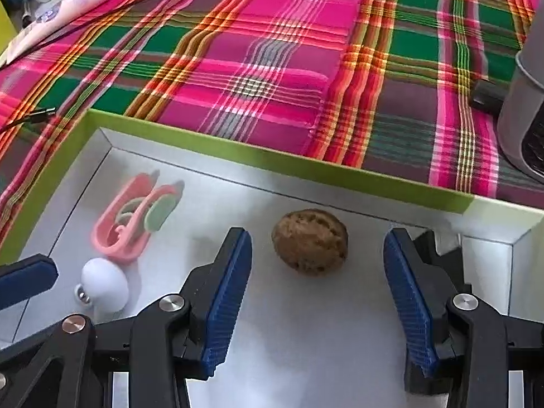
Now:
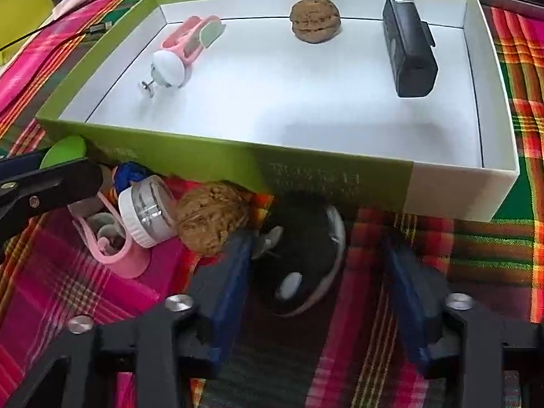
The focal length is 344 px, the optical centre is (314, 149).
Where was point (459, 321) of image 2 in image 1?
on the gripper
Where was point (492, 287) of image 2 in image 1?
out of view
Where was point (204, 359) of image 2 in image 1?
on the gripper
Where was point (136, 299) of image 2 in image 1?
out of view
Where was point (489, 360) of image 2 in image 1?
on the gripper
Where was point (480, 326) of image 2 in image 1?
on the gripper
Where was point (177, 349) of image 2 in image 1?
on the gripper
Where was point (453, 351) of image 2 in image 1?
on the gripper
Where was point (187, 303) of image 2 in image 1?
on the gripper
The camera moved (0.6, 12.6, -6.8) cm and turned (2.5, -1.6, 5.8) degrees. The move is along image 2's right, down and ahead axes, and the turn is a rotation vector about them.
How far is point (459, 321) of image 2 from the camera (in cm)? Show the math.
Match in image 1: it moves with the camera, so can't triangulate
Depth by eye ≈ 6.9 cm
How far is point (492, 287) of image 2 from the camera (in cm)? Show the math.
Match in image 1: out of view, so can't triangulate
Depth by eye ≈ 11.0 cm
